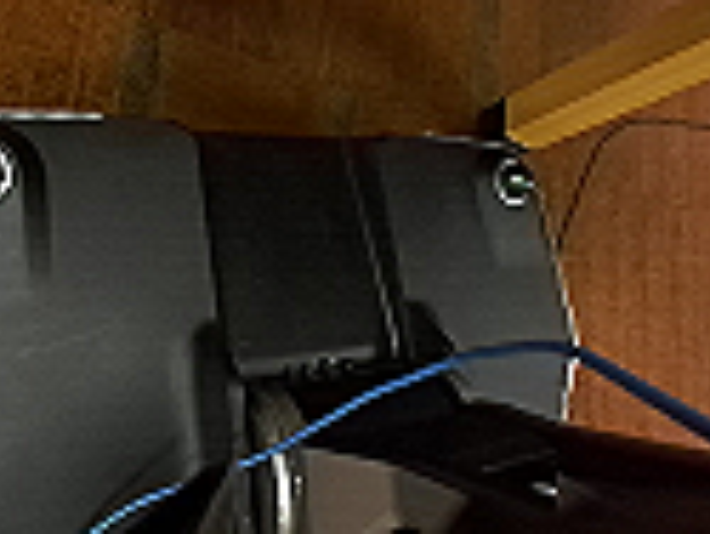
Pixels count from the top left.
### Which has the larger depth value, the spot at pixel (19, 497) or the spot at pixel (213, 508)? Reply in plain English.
The spot at pixel (19, 497) is the more distant one.

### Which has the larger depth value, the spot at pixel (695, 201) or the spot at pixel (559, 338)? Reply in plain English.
The spot at pixel (695, 201) is the more distant one.

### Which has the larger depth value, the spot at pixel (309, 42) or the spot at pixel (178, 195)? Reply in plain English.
The spot at pixel (309, 42) is the more distant one.

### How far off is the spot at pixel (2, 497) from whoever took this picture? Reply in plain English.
Its depth is about 332 mm.

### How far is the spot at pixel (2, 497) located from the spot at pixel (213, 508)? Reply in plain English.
338 mm or so.

